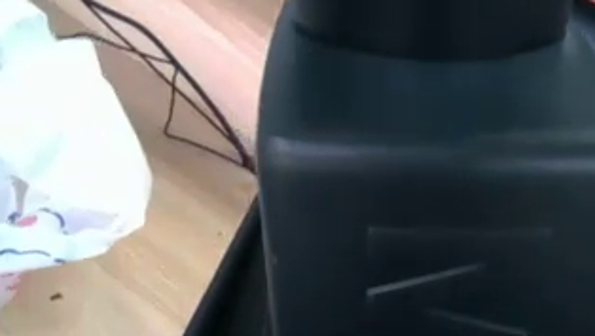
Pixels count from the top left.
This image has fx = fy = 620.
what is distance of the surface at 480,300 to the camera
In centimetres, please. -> ~5.9 centimetres
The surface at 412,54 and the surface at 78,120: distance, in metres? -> ~0.250 metres
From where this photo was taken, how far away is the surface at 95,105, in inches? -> ~11.4 inches
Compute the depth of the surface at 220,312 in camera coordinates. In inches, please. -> ~3.5 inches
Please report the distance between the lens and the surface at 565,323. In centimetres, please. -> ~6.0 centimetres
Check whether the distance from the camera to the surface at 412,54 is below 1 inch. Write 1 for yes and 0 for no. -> 0
